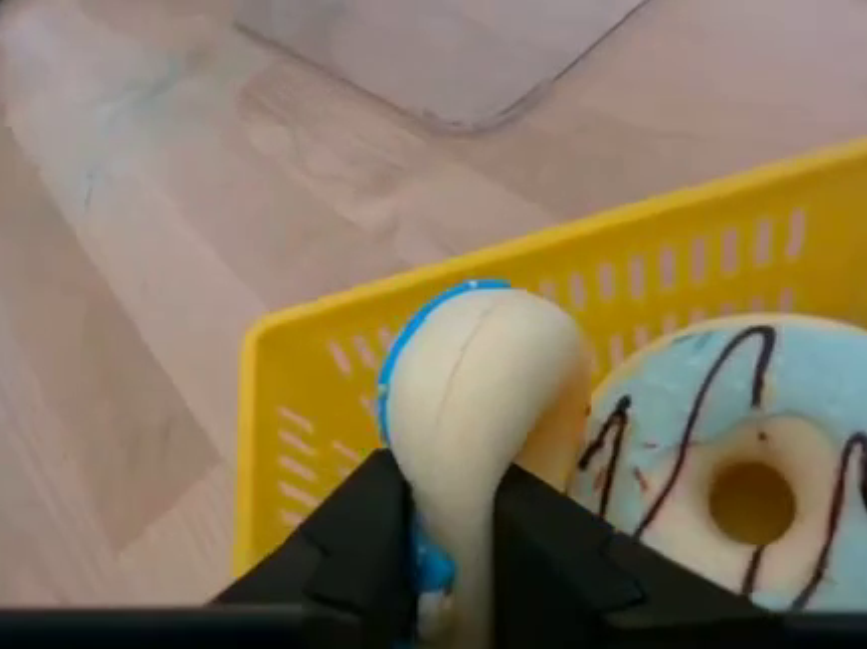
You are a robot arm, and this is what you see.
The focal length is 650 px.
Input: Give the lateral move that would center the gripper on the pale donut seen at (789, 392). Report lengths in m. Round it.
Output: right by 0.07
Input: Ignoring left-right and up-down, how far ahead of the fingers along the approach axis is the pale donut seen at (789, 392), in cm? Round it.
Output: 2
